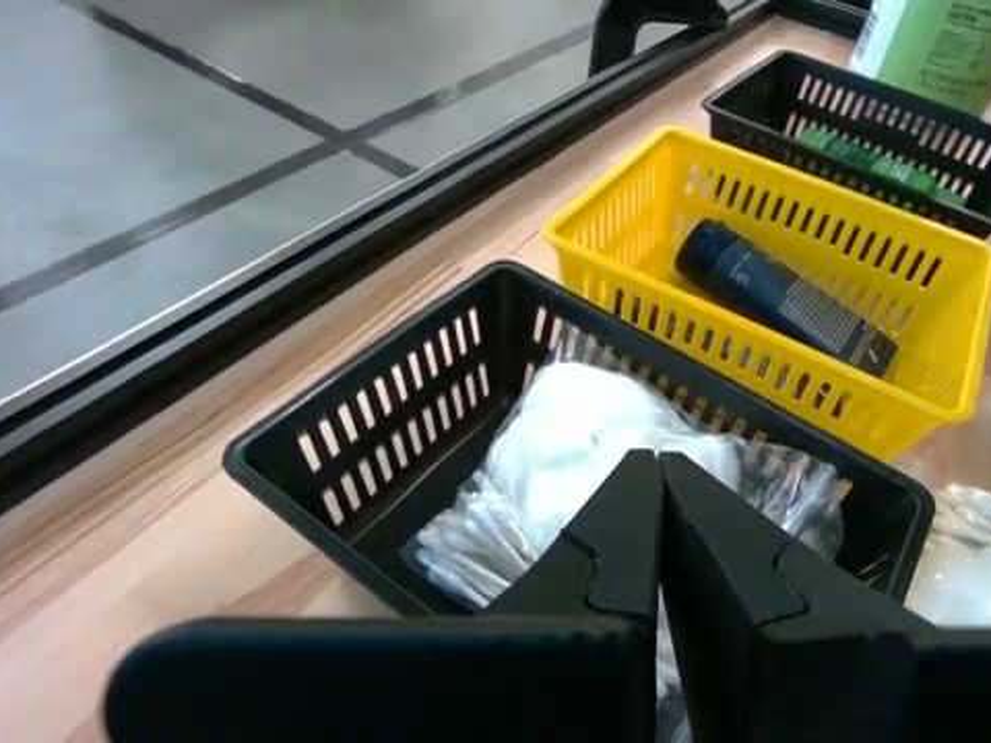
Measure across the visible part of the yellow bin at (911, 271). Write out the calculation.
Real size ≈ 15.4 cm
Edge pixels: (564, 209), (982, 369)
Apparent size = √((982 - 564)² + (369 - 209)²) = 448 px
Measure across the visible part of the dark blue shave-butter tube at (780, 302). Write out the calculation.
Real size ≈ 10.2 cm
Edge pixels: (686, 241), (885, 371)
Apparent size = √((885 - 686)² + (371 - 241)²) = 238 px
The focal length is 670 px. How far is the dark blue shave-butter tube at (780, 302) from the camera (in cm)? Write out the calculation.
Distance = focal length · real size / apparent size = 670 · 10.2 / 238 = 28.7 cm
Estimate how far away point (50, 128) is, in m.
1.830
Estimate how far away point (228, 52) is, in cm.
226.6
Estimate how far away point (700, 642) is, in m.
0.076
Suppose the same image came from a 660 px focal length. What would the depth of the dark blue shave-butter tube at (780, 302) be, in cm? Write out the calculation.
Distance = focal length · real size / apparent size = 660 · 10.2 / 238 = 28.3 cm
